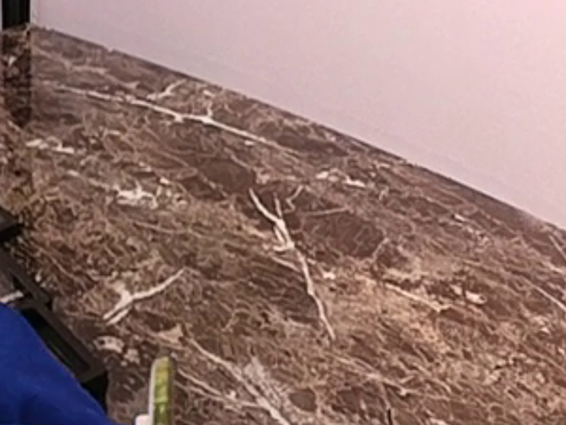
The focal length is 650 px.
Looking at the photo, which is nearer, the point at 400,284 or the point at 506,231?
the point at 400,284

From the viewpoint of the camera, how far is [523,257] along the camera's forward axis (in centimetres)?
51.1

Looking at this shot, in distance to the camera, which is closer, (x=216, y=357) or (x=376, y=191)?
(x=216, y=357)

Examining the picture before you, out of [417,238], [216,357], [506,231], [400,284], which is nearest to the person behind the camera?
[216,357]

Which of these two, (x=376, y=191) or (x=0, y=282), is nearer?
(x=0, y=282)

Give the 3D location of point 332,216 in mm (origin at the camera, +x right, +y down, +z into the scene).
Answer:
(39, 3, 510)

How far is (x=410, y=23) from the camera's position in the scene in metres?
0.580

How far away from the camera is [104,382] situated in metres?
0.306

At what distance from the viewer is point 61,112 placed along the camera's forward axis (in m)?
0.582

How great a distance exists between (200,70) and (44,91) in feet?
0.594

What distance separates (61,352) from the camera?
32.0 centimetres

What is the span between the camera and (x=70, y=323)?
353mm

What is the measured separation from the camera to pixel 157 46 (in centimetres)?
73.0

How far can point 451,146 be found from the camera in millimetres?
605

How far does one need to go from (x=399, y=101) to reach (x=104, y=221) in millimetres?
314

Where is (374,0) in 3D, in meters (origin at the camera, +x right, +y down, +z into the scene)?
(0.091, -0.198, 0.588)

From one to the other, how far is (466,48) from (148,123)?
0.304 meters

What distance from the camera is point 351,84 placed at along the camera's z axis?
63.3cm

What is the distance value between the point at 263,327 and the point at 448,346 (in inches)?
4.76

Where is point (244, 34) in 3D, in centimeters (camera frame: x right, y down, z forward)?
(-3.8, -18.8, 67.1)

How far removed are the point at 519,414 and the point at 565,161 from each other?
278 mm

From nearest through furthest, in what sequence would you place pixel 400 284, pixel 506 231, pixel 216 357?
pixel 216 357, pixel 400 284, pixel 506 231
